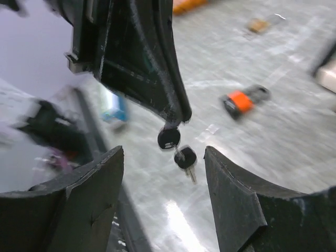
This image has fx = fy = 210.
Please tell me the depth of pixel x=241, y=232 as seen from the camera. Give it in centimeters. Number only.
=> 7.1
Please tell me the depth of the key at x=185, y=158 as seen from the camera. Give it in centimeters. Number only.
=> 20.3
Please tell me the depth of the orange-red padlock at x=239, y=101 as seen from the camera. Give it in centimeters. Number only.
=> 37.5
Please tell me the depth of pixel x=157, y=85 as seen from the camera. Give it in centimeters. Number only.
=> 16.6
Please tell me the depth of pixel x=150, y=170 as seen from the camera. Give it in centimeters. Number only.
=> 40.1
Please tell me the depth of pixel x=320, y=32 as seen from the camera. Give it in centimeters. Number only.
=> 40.7
